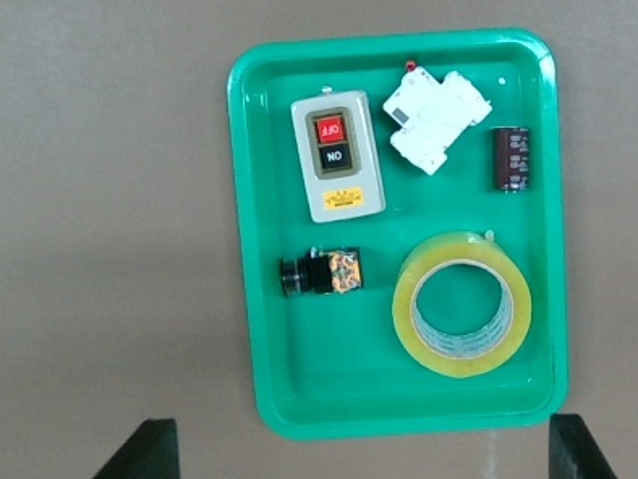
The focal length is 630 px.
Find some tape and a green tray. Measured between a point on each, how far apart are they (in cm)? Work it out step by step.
Tape: pixel (460, 355), depth ≈ 50.7 cm
Green tray: pixel (334, 371), depth ≈ 55.4 cm
Gap in the image plane ≈ 11.1 cm
Depth gap = 55.4 − 50.7 = 4.7 cm
Total distance = √(gap in the image plane² + depth gap²) = √(11.1² + 4.7²) = 12.1 cm
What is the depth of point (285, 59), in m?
0.504
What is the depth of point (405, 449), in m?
0.564
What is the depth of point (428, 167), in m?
0.501
